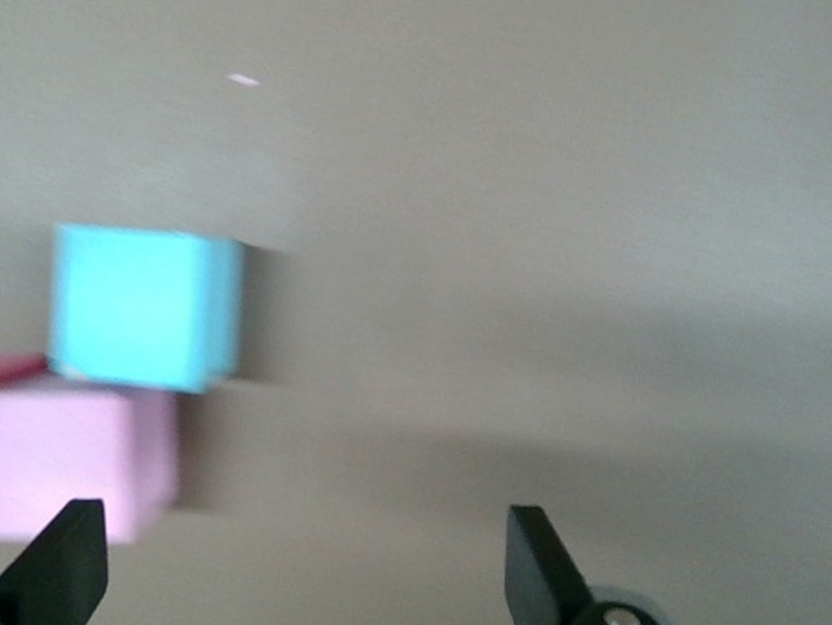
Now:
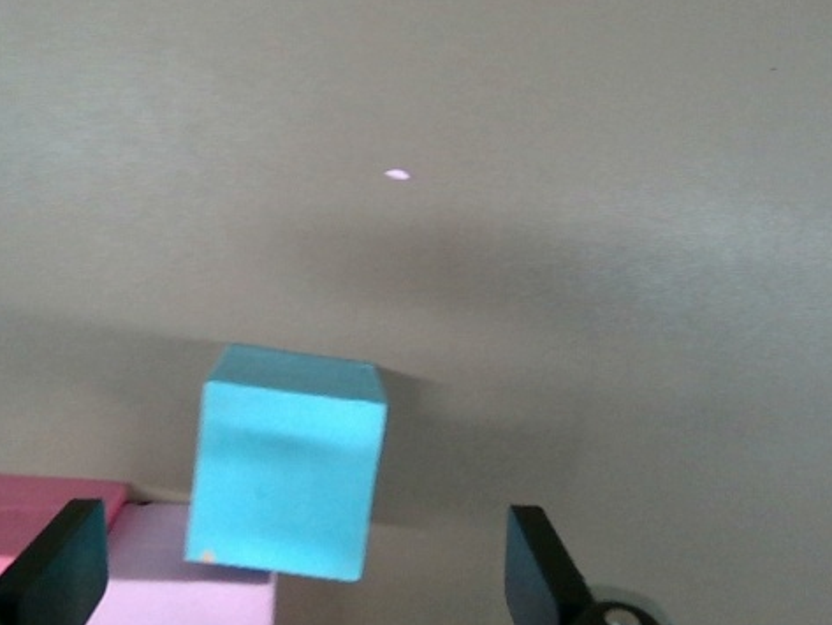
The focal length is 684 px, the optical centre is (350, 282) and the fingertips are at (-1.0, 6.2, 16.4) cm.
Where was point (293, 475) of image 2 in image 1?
[135, 305]
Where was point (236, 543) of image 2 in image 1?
[95, 361]
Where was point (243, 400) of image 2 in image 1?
[88, 245]
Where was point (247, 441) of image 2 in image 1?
[95, 278]
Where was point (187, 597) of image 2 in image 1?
[62, 407]
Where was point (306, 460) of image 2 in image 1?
[145, 292]
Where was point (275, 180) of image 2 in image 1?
[121, 86]
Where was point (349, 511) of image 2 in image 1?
[180, 331]
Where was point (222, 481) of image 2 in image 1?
[79, 313]
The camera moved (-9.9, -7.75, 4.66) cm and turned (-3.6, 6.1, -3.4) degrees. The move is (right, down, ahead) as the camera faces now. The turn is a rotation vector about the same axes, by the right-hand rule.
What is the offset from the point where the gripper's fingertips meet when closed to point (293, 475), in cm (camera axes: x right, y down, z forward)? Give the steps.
Match in image 1: (135, 305)
Lens distortion: small
With the camera's turn undone = (135, 305) rotated by (3.6, -6.1, 3.4) degrees = (52, 247)
Disparity in x = 52 − 293 = -241 px
Pixels from centre = 52 − 350 = -298 px
Depth = (focal length × move right − pixels from centre × move ahead) ÷ disparity = (684 × (-9.9) − (-298) × 4.66) ÷ (-241) = (-6771.6 − (-1388.68)) ÷ (-241) = -5382.92 ÷ (-241) = 22.3 cm
Right of the camera = (x − centre x) × depth ÷ focal length = (293 − 350) × 22.3 ÷ 684 = -1.9 cm
Down from the camera = (y − centre y) × depth ÷ focal length = (475 − 282) × 22.3 ÷ 684 = 6.3 cm
Offset = (right, down, depth) − fingertips = (-1.9, 6.3, 22.3) − (-1.0, 6.2, 16.4) = (-0.9, 0.1, 5.9) cm
Would the fingertips close on that exact spot? no
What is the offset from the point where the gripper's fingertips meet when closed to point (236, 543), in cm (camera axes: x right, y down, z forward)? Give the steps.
Match in image 1: (95, 361)
Lens distortion: small
With the camera's turn undone = (95, 361) rotated by (3.6, -6.1, 3.4) degrees = (7, 302)
Disparity in y = 302 − 543 = -241 px
Pixels from centre = 302 − 282 = 20 px
Depth = (focal length × move down − pixels from centre × move ahead) ÷ disparity = (684 × (-7.75) − 20 × 4.66) ÷ (-241) = (-5301 − 93.2) ÷ (-241) = -5394.2 ÷ (-241) = 22.4 cm
Right of the camera = (x − centre x) × depth ÷ focal length = (236 − 350) × 22.4 ÷ 684 = -3.7 cm
Down from the camera = (y − centre y) × depth ÷ focal length = (543 − 282) × 22.4 ÷ 684 = 8.5 cm
Offset = (right, down, depth) − fingertips = (-3.7, 8.5, 22.4) − (-1.0, 6.2, 16.4) = (-2.7, 2.3, 6.0) cm
Would the fingertips close on that exact spot? no
